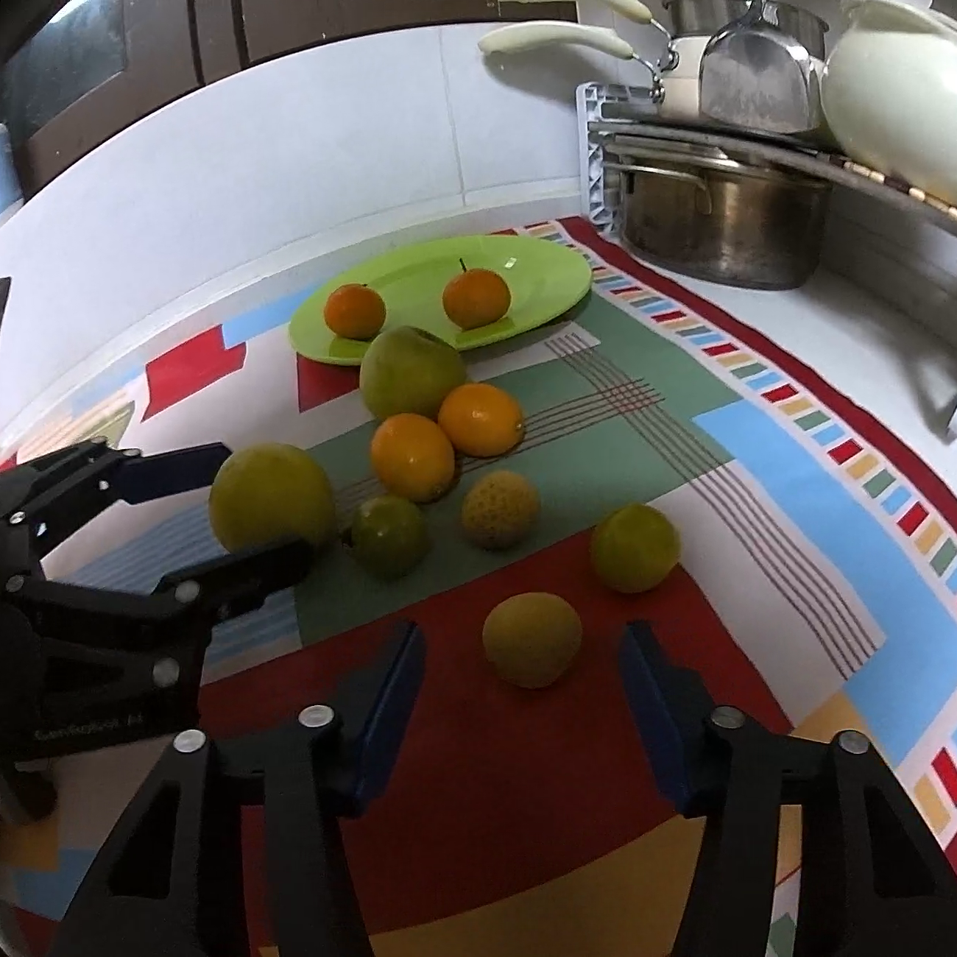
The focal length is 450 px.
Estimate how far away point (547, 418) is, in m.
0.21
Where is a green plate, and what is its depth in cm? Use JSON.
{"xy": [549, 277], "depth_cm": 29.7}
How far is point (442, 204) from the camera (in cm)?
36.0
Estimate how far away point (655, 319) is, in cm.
27.0
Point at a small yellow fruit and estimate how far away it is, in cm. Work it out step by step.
Position in the image: (533, 632)
Endpoints: (498, 671), (567, 602)
Apparent size = √((567 − 498)² + (671 − 602)²) = 98 px
Physical size ≈ 2.7 cm
Depth = focal length × physical size ÷ apparent size = 450 × 2.7 ÷ 98 = 12.4 cm
